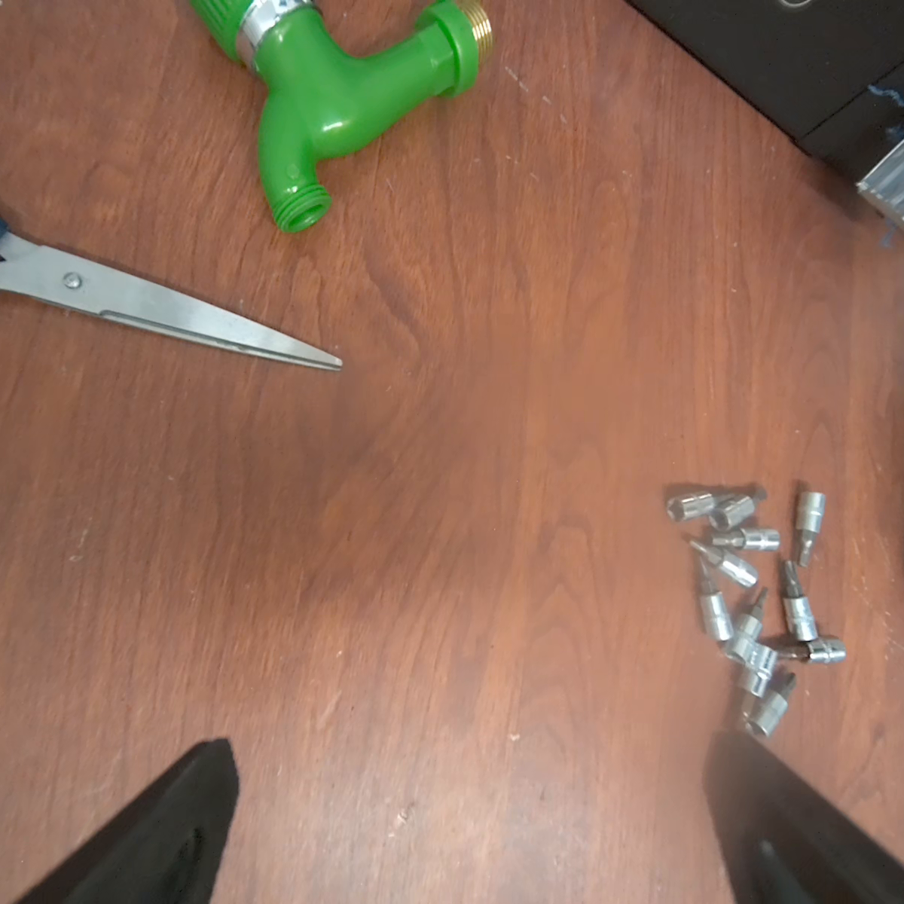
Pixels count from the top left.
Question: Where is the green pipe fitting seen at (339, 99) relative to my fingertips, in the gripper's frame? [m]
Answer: The fingertips will meet the green pipe fitting seen at (339, 99) after a gripper-frame move of 0.045 meters left, 0.113 meters up and 0.136 meters forward.

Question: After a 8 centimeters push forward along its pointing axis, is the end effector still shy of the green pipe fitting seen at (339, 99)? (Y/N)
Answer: Y

